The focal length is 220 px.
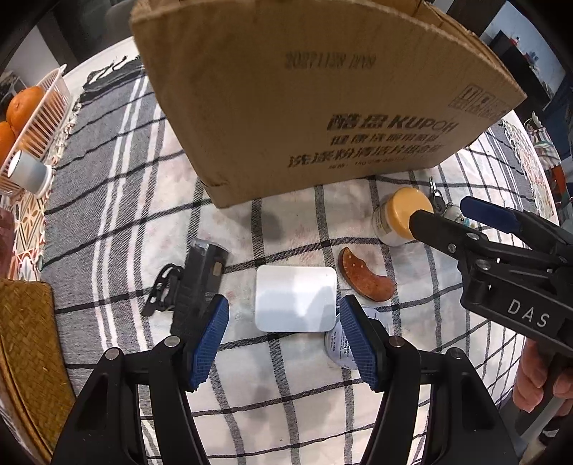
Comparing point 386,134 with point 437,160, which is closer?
point 386,134

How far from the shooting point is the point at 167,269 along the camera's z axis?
14.5 centimetres

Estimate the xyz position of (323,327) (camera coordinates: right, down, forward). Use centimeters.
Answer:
(2.7, 5.6, 13.8)

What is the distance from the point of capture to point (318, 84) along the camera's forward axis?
2.66 inches

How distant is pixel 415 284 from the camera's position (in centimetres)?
17.1

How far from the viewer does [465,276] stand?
0.063 meters

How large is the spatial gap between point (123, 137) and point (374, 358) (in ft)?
0.932

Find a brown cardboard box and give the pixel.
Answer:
(315, 107)

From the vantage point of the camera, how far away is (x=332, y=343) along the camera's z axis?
0.139 meters

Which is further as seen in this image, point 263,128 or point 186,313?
point 186,313

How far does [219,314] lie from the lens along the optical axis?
0.103 meters

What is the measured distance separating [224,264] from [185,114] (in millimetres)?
110

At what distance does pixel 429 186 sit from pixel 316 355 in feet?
0.655

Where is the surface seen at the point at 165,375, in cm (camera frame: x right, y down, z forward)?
(-3.9, 4.4, 5.6)

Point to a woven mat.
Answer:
(29, 351)

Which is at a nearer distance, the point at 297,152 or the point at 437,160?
the point at 297,152

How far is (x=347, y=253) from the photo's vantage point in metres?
0.160

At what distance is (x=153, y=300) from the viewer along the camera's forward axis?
14.4 centimetres

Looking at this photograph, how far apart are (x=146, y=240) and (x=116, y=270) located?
0.134 feet
